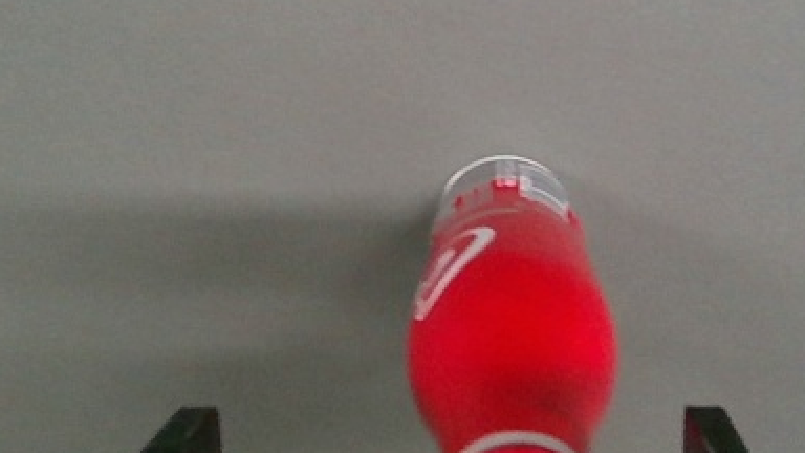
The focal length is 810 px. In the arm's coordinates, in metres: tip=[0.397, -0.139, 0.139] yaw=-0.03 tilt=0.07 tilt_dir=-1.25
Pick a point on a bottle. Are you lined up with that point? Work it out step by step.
Bottle: at (510, 332)
Where the gripper would land: (443, 423)
Gap right in the image ~ 0.013 m
Gap up in the image ~ 0.020 m
Image right, in the arm's axes = (cos(yaw), sin(yaw)) = (cos(-0.03), sin(-0.03)) = (1.000, -0.030)
Image up, in the arm's axes = (-sin(yaw), cos(yaw)) = (0.030, 1.000)
Move = gap right * image right + gap up * image up = 0.013 * (1.000, -0.030) + 0.020 * (0.030, 1.000) = (0.014, 0.020) m
Target = tip + move = (0.397, -0.139) + (0.014, 0.020) = (0.411, -0.119) m
Length of the move = sqrt(0.014**2 + 0.020**2) = 0.024 m
Lined up (within 0.02 m)? 0.024 >= 0.02, so no
